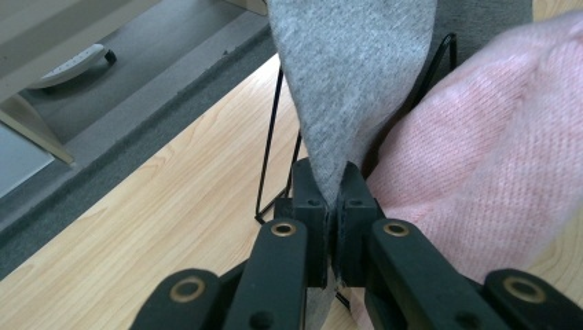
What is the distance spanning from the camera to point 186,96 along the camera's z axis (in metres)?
1.299

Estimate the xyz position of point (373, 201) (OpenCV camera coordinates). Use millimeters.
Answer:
(22, 10, 82)

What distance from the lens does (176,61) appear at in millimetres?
1446

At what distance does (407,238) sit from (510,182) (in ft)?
0.146

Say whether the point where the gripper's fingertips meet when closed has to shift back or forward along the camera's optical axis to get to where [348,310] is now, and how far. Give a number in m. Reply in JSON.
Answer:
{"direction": "forward", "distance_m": 0.123}

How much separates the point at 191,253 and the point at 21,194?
1.235 meters

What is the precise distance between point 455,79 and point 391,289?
0.290 ft

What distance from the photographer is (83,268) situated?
0.294 metres

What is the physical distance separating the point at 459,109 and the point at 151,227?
0.299 metres

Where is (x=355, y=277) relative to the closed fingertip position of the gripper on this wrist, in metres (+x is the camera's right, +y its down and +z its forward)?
(0.008, 0.023, -0.031)

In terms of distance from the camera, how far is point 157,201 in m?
0.323

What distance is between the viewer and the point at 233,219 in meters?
0.296

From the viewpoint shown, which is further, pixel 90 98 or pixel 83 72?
pixel 83 72

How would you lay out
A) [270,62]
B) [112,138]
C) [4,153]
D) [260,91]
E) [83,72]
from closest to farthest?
[260,91], [270,62], [4,153], [112,138], [83,72]

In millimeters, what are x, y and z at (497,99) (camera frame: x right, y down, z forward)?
(68, -22, 98)

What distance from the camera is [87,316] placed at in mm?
268

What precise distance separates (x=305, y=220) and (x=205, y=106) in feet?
4.101

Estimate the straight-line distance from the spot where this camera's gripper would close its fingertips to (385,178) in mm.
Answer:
27

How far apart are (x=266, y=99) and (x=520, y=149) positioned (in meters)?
0.318

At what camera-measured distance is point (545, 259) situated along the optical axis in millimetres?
232

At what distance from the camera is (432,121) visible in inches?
4.43

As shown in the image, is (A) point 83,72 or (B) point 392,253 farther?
(A) point 83,72

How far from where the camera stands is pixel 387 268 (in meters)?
0.063

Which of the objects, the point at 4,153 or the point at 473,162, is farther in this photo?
the point at 4,153

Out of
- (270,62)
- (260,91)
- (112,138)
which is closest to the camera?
(260,91)

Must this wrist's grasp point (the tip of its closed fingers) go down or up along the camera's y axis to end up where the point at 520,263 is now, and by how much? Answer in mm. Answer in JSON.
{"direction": "down", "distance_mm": 22}

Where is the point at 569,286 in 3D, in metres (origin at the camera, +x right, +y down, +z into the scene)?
(0.206, 0.090, 0.220)
